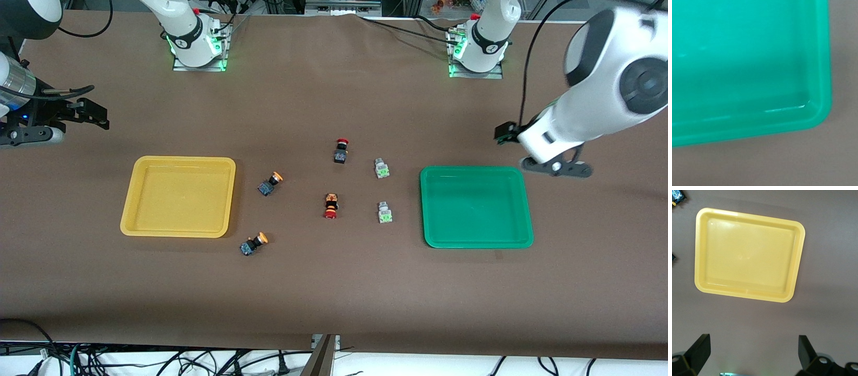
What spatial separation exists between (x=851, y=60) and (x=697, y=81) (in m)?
0.22

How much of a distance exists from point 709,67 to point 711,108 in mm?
61

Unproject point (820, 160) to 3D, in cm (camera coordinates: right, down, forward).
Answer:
(8.6, 10.7, 51.1)

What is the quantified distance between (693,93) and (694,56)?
0.06 metres

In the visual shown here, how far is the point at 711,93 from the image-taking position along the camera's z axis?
45.7cm

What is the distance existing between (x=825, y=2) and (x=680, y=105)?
23.7cm

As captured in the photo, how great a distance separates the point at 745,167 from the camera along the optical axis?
0.50 m

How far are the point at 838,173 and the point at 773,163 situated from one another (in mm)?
108

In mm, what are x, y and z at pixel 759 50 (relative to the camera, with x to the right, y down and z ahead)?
(-8, -57, 448)

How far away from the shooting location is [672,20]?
0.42 metres

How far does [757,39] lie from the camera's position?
0.44 meters

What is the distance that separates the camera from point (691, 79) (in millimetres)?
448

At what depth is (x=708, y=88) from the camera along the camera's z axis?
0.46 m

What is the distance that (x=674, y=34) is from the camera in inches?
16.85

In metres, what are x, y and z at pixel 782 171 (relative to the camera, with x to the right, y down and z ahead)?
(0.027, 0.126, 0.508)

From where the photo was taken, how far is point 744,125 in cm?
45.2

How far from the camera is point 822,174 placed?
0.52 m

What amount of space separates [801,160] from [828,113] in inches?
3.37
